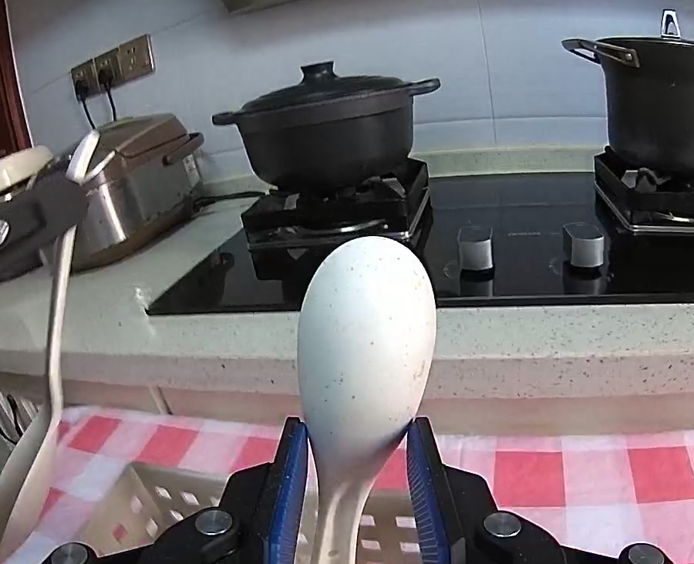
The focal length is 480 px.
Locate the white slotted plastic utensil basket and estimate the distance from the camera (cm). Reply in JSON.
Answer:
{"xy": [167, 502], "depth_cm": 19.9}

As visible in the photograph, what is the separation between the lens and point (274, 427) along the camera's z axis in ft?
1.41

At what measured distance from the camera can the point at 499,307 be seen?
1.257 feet

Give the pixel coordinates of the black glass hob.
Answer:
(514, 270)

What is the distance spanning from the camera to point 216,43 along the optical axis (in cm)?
86.0

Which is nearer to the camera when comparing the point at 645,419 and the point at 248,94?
the point at 645,419

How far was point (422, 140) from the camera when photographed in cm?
85.4

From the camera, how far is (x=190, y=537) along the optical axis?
69 mm

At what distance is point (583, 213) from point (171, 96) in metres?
0.84

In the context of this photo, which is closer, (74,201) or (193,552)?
(193,552)

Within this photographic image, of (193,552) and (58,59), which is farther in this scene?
(58,59)

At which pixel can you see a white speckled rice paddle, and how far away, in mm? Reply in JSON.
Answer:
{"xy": [368, 339], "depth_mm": 108}

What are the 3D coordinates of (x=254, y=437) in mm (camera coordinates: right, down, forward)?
(-88, 145, 423)

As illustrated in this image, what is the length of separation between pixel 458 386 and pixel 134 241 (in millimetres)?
587

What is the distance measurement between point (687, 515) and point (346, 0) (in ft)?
2.93

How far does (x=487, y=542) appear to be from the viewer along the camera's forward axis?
2.71 inches

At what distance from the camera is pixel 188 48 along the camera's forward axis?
0.88 m

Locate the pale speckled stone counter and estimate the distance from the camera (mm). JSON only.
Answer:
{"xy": [621, 339], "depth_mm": 306}

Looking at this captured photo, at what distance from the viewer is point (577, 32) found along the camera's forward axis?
0.69 m

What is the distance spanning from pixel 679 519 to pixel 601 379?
0.12 metres

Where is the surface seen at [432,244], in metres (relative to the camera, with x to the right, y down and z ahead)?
(0.093, -0.041, 0.518)

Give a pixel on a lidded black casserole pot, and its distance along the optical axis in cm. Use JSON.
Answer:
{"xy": [324, 119], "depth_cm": 50.9}

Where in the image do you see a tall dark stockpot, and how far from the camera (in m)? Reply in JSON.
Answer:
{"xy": [671, 105], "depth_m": 0.409}
